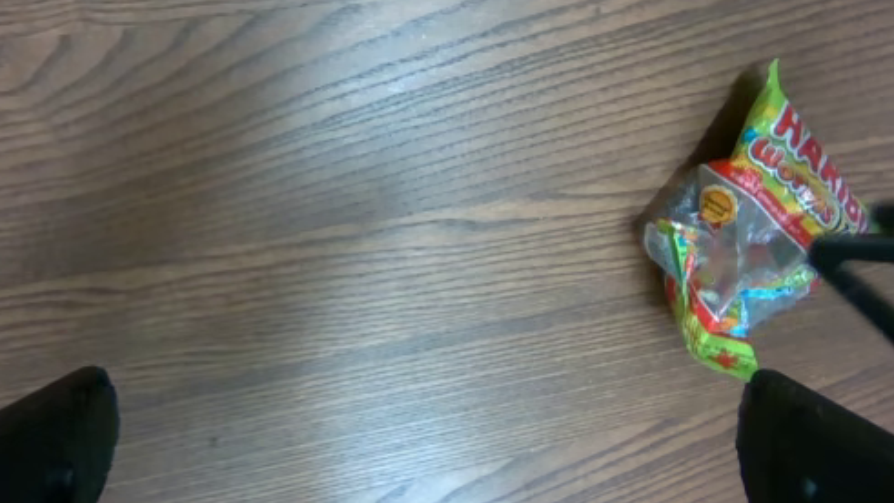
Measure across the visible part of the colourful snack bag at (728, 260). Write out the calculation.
True size ≈ 13.6 cm
Opposite edges: (679, 323), (820, 144)
Apparent size = √((820 - 679)² + (323 - 144)²) = 228 px
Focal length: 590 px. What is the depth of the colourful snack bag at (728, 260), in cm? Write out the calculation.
Depth = focal length × true size / apparent size = 590 × 13.6 / 228 = 35.2 cm
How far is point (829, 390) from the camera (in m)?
0.411
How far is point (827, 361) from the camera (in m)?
0.408
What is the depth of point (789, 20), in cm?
36.9
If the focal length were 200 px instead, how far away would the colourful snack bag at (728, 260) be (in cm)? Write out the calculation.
Depth = focal length × true size / apparent size = 200 × 13.6 / 228 = 11.9 cm
